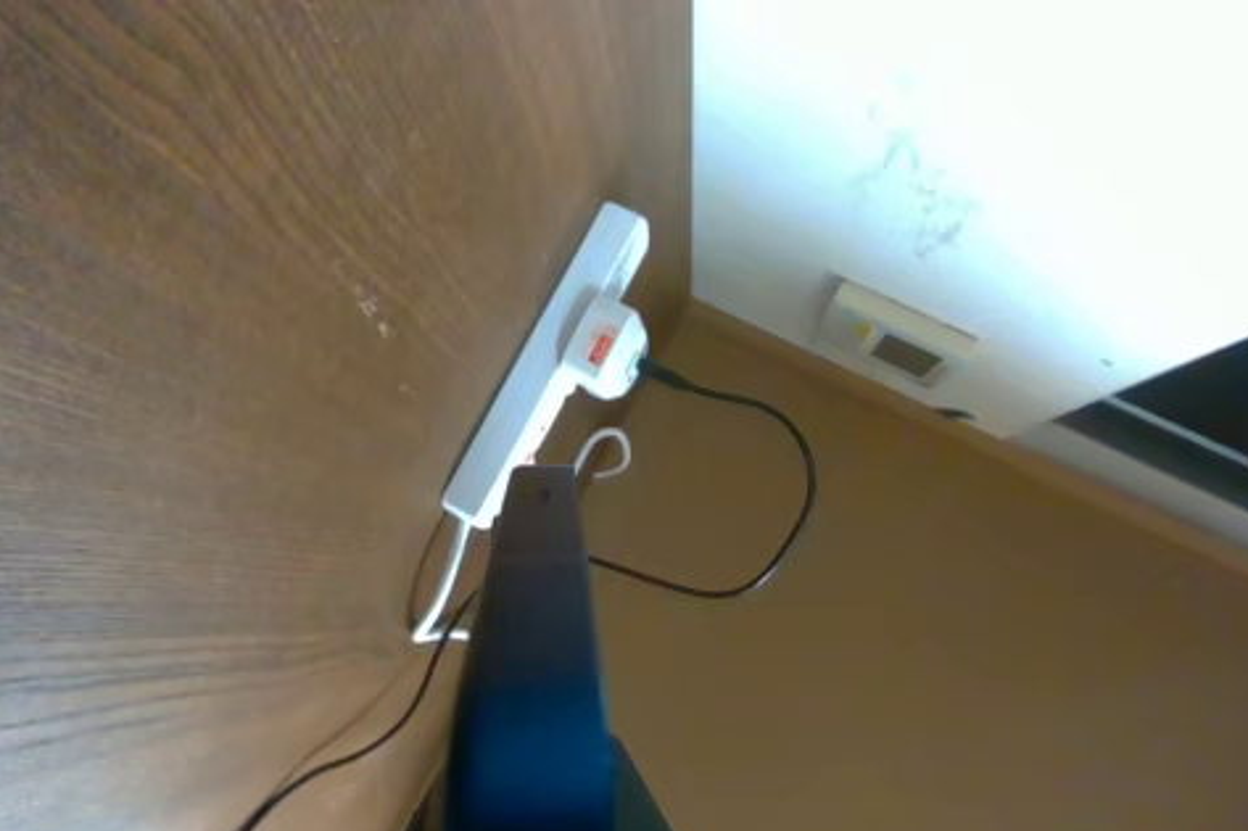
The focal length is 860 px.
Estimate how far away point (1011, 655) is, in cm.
85.4
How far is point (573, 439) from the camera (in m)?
0.735
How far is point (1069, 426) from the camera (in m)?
0.832
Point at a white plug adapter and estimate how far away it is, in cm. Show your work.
Position in the image: (584, 346)
Endpoints: (483, 529), (648, 240)
Size in pixels = sqrt((648 - 483)^2 + (529 - 240)^2) = 333 px
Real size: about 20.0 cm
Distance from the camera = focal length * real size / size in pixels = 860 * 20.0 / 333 = 51.7 cm
